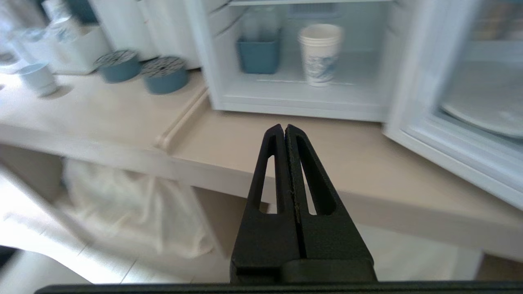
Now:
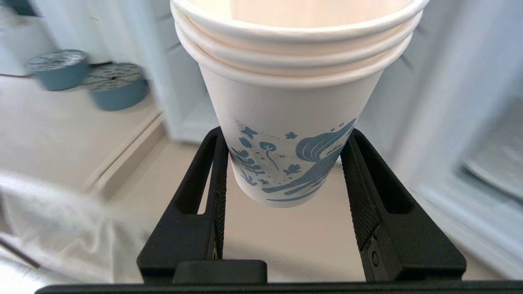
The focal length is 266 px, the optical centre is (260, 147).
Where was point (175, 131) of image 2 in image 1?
[217, 103]
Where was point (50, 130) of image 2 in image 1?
[117, 110]
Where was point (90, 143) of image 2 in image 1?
[150, 118]
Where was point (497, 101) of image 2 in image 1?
[452, 50]
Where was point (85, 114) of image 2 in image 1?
[142, 98]
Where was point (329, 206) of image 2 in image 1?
[341, 151]
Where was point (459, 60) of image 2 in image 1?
[421, 22]
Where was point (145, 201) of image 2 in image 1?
[199, 154]
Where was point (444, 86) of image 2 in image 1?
[414, 42]
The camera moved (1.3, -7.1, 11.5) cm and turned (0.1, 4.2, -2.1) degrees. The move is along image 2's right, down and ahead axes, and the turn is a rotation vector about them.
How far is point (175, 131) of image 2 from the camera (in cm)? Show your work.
In image 1: (217, 103)
Lens distortion: small
Without the rotation = (217, 103) rotated by (-0.1, -4.2, 2.1) degrees = (198, 101)
Shift in y = 101 − 131 = -30 px
Pixels from centre = 101 − 147 = -46 px
Depth = (focal length × move down − pixels from centre × move ahead) ÷ shift = (266 × (-7.1) − (-46) × 11.5) ÷ (-30) = (-1888.6 − (-529)) ÷ (-30) = -1359.6 ÷ (-30) = 45.3 cm
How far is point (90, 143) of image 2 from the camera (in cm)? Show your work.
In image 1: (150, 118)
Lens distortion: small
Without the rotation = (150, 118) rotated by (-0.1, -4.2, 2.1) degrees = (128, 113)
Shift in x = 128 − 90 = 38 px
Pixels from centre = 128 − 260 = -132 px
Depth = (focal length × move right − pixels from centre × move ahead) ÷ shift = (266 × 1.3 − (-132) × 11.5) ÷ 38 = (345.8 − (-1518)) ÷ 38 = 1863.8 ÷ 38 = 49.0 cm
